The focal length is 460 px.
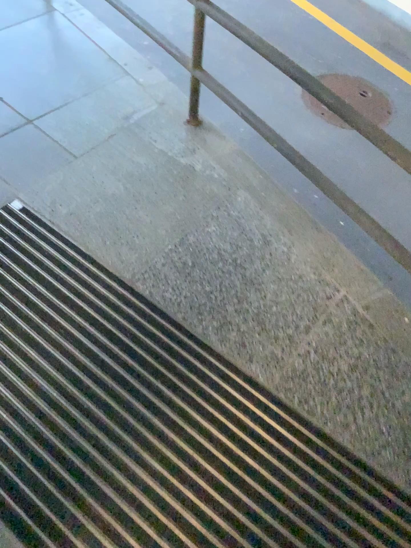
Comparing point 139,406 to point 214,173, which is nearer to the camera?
point 139,406

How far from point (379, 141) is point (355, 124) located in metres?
0.09

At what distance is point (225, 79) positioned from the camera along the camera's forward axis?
3.85 metres

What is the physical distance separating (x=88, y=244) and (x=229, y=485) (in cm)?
85

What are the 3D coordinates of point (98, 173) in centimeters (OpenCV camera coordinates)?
(-40, -35, 171)

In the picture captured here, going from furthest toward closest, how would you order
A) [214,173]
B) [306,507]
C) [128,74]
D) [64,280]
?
[128,74] > [214,173] > [64,280] > [306,507]

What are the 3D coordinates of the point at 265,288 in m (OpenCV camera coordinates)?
(0.19, 0.07, 1.45)

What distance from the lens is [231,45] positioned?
13.0 ft

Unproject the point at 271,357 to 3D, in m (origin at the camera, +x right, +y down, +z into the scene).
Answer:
(0.19, 0.26, 1.31)

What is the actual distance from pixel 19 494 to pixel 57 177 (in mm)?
1062

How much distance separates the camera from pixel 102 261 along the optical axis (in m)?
1.46

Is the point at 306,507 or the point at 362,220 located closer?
the point at 306,507

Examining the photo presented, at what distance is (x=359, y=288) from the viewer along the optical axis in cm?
149

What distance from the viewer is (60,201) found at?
1.60m

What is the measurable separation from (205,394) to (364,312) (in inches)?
22.5

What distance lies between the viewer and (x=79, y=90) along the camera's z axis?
2.01 meters

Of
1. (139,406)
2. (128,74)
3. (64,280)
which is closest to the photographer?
(139,406)

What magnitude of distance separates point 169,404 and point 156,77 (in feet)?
5.13

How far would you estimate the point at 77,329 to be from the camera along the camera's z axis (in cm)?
131

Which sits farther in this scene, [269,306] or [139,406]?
[269,306]

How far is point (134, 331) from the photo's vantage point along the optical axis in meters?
1.33

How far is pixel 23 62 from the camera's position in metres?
2.10

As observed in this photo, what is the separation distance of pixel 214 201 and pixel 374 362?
772mm
